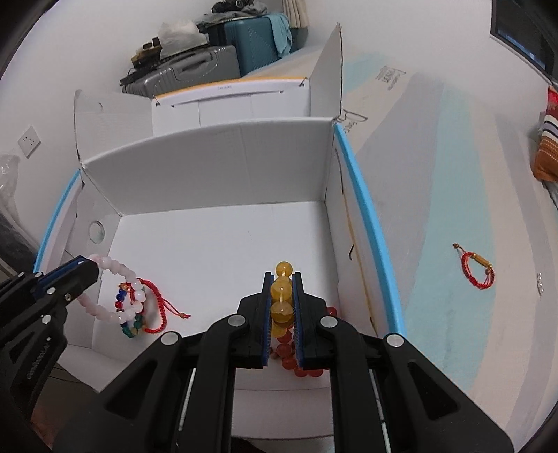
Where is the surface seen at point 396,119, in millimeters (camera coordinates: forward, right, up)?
(448, 285, 277)

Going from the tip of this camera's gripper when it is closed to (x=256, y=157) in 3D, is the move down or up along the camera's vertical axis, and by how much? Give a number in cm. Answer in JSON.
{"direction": "up", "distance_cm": 11.0}

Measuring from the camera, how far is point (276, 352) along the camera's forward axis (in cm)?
17.4

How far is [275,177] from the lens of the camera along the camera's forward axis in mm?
242

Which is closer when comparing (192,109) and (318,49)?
(192,109)

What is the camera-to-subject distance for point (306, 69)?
65.3cm

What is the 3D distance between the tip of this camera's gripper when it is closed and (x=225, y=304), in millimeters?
111

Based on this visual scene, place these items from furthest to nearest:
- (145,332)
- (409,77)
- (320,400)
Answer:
(409,77)
(145,332)
(320,400)

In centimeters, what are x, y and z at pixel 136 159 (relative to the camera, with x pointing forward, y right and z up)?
(20.0, -17.5, 8.0)

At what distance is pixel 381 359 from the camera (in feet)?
0.198

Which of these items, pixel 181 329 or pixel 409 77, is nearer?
pixel 181 329

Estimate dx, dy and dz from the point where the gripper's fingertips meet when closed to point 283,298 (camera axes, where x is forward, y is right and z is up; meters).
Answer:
(-0.034, -0.002, 0.003)

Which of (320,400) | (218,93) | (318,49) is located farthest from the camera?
(318,49)

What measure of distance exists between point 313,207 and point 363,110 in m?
0.373

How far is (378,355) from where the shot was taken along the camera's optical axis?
0.203 feet

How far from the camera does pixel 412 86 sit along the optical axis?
597 mm

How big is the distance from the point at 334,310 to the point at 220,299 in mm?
118

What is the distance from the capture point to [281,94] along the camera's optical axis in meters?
0.366

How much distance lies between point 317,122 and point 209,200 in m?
0.169

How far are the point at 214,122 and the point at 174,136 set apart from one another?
0.757ft

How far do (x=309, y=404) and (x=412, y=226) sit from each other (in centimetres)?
24.8

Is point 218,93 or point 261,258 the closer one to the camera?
point 261,258

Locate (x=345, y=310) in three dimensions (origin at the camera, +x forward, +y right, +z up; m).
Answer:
(0.184, 0.056, -0.078)

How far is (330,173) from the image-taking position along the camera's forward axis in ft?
0.737

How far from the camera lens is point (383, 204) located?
10.92 inches

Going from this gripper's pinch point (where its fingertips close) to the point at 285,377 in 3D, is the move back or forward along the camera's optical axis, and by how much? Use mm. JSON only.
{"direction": "forward", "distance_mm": 37}

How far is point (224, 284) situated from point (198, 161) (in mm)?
139
